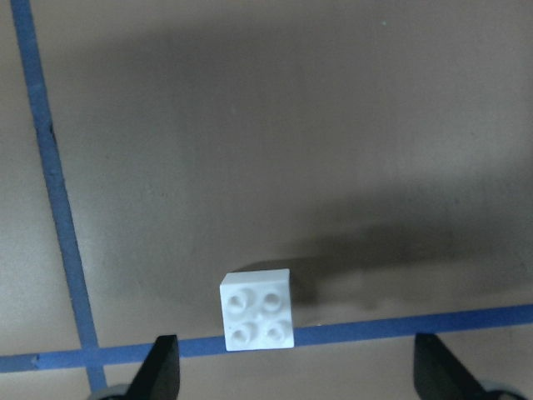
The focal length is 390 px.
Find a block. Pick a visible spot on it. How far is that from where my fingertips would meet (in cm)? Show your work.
Where the fingertips would meet: at (298, 340), depth ~ 16.0 cm
Block: at (254, 297), depth ~ 16.9 cm
Forward = object depth - fingertip depth = 16.9 - 16.0 = 0.9 cm
Right of the fingertips ~ -1.9 cm
Down from the fingertips ~ -1.5 cm
Straight-line distance = sqrt(forward**2 + right**2 + down**2) = sqrt(0.9**2 + (-1.9)**2 + (-1.5)**2) = 2.6 cm
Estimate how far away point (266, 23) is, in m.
0.177
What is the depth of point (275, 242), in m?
0.189
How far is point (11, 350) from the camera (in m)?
0.205
